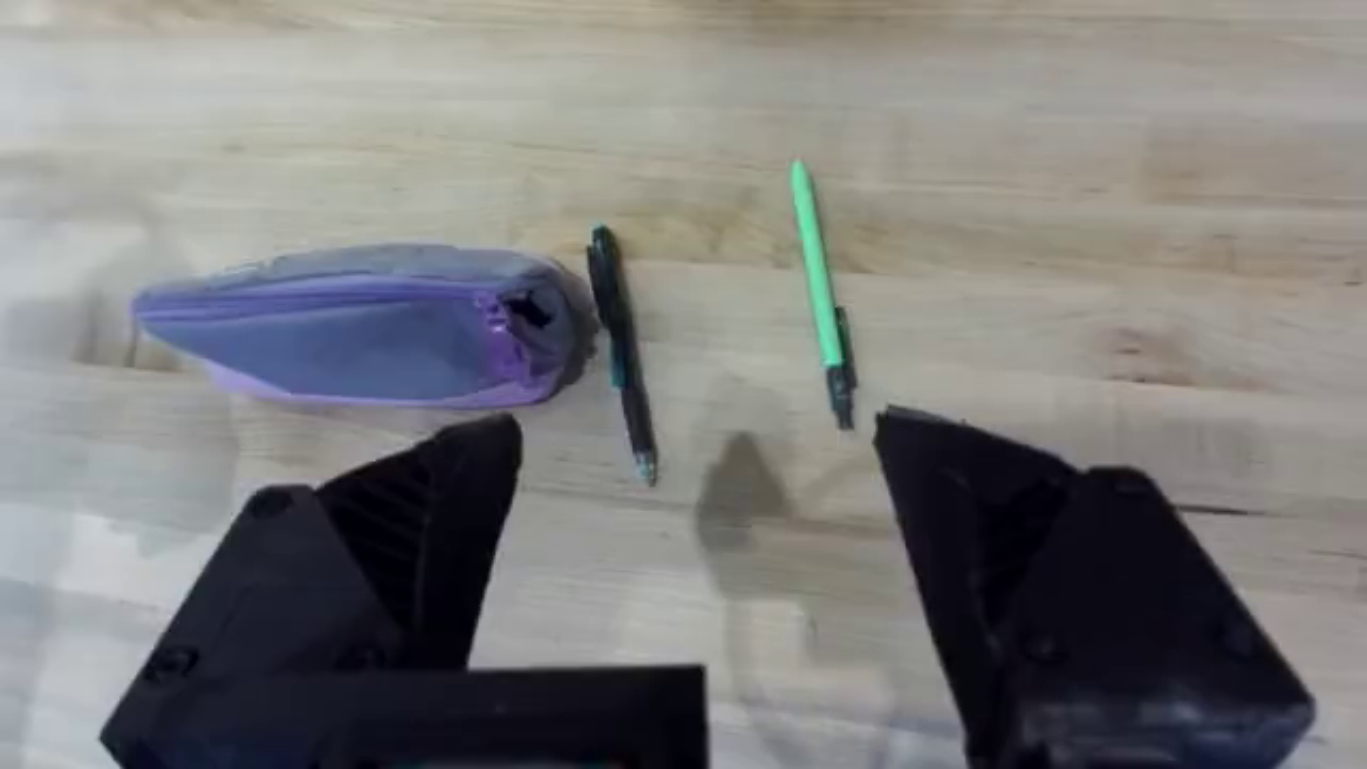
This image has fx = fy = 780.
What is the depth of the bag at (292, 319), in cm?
38.7
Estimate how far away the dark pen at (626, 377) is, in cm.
42.7
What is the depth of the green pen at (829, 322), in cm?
41.6
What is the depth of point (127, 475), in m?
0.48
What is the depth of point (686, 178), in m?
0.44
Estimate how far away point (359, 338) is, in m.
0.37
